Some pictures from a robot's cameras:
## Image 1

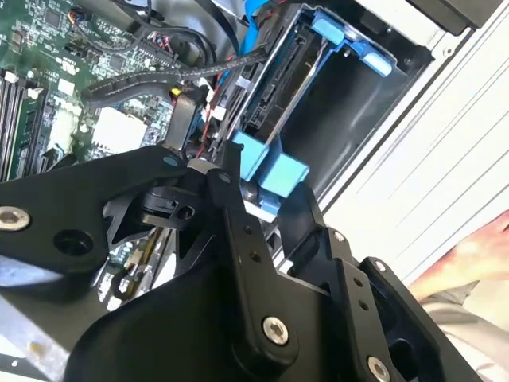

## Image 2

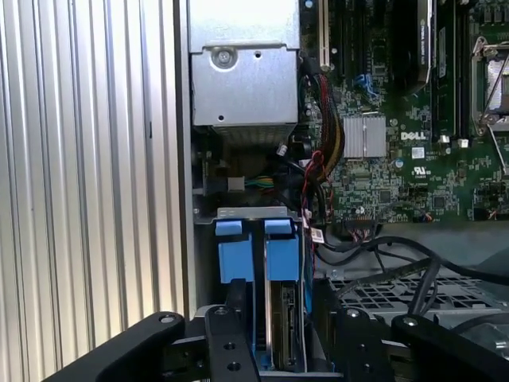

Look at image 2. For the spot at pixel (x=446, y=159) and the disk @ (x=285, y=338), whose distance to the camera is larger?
the spot at pixel (x=446, y=159)

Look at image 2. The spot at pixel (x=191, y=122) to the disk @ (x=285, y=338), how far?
about 15.0 centimeters

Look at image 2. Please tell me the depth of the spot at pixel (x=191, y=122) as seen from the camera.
about 18.9 centimeters

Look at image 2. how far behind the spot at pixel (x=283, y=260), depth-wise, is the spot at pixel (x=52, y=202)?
about 14.8 centimeters

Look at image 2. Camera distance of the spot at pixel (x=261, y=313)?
about 21.9 centimeters

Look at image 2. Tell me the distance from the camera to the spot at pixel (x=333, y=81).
about 32.6 centimeters

